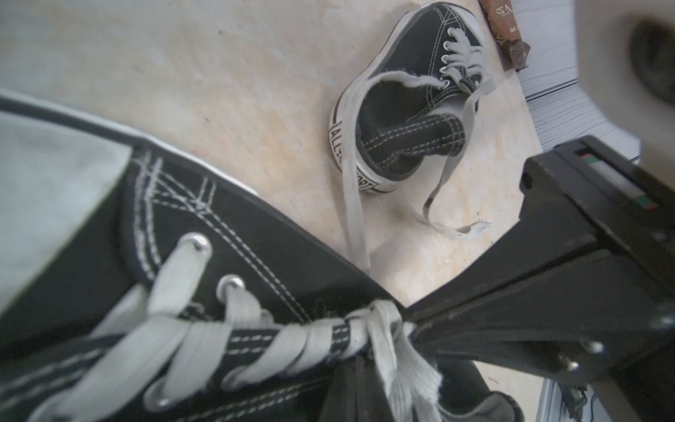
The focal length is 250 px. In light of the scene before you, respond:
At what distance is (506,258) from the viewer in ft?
0.286

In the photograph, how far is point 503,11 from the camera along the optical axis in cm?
42.4

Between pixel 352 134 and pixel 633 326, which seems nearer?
pixel 633 326

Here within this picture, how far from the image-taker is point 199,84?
11.3 centimetres

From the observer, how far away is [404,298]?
0.529 feet

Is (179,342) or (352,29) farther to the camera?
(352,29)

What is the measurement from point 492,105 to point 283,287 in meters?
0.395

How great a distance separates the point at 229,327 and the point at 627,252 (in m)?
0.116

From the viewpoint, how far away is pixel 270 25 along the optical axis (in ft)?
0.474

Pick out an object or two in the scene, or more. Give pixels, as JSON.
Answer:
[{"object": "white lace", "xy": [391, 335]}]

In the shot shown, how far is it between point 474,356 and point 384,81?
0.436 feet

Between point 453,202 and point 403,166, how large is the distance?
0.121 metres

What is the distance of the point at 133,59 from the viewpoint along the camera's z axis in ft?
0.330

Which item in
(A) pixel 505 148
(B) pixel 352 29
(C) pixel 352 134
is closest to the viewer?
(C) pixel 352 134

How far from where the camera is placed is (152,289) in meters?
0.067

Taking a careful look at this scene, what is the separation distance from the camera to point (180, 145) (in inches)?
4.05

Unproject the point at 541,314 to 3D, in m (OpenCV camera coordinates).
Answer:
(0.063, 0.030, 0.074)

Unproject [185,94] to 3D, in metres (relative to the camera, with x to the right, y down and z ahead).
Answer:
(-0.063, -0.045, 0.109)
